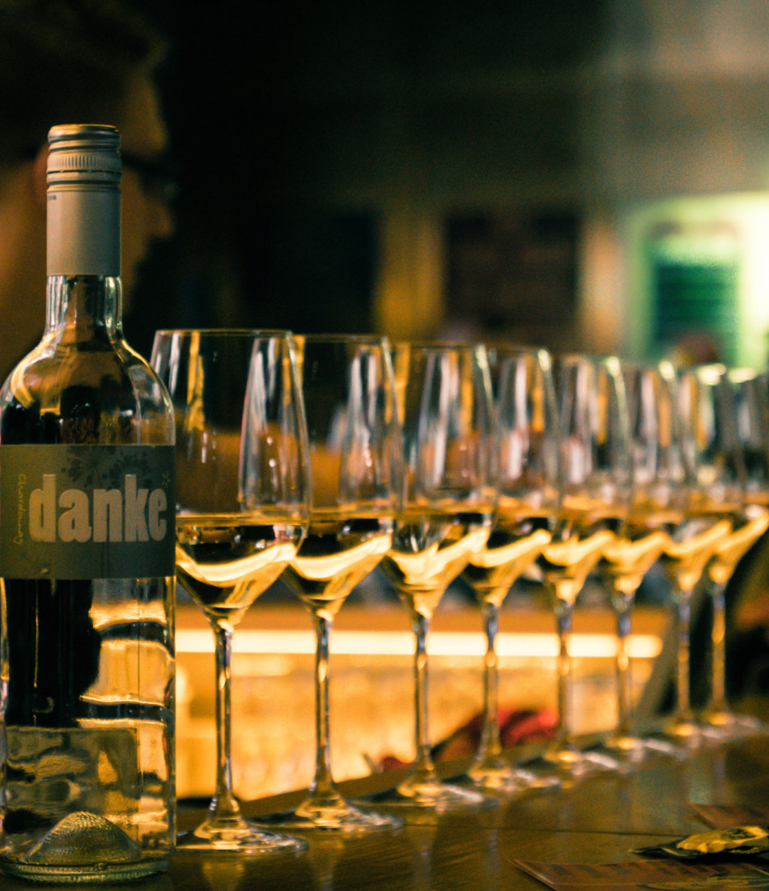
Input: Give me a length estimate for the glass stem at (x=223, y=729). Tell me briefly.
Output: close to 8.7 cm
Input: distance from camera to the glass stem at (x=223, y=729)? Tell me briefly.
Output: About 92.5 cm from the camera.
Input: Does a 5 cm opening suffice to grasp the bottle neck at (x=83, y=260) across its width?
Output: Yep.
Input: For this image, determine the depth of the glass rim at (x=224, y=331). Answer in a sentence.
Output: The glass rim at (x=224, y=331) sits about 93.0 cm away.
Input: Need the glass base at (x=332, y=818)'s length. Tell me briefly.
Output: About 6.5 cm.
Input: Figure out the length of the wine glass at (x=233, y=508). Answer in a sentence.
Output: I'd guess 22.6 cm.
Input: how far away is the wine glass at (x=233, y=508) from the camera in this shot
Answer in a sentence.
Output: It's 91.6 cm away.
